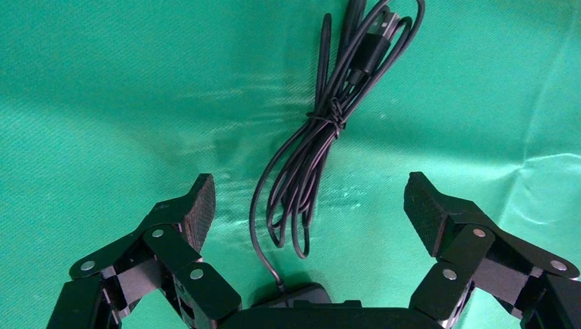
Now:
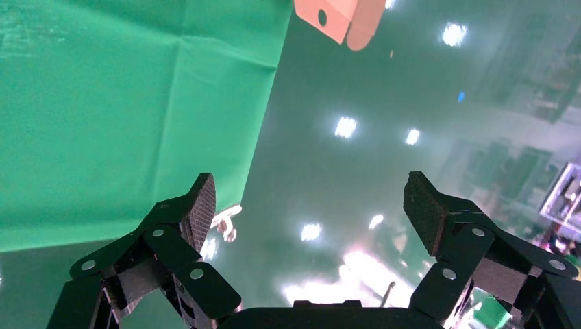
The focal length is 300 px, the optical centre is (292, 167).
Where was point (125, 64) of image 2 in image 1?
hidden
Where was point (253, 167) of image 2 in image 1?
out of view
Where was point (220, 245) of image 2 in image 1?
out of view
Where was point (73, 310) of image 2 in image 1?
on the gripper
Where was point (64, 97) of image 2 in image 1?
hidden
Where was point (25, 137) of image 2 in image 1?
out of view
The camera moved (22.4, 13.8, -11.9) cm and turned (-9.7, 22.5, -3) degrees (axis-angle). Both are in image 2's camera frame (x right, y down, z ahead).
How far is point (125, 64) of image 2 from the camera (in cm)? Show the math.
In image 1: hidden, so can't triangulate
Depth ~ 35.0 cm
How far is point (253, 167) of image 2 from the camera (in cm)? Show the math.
In image 1: out of view, so can't triangulate
Depth ~ 52.3 cm
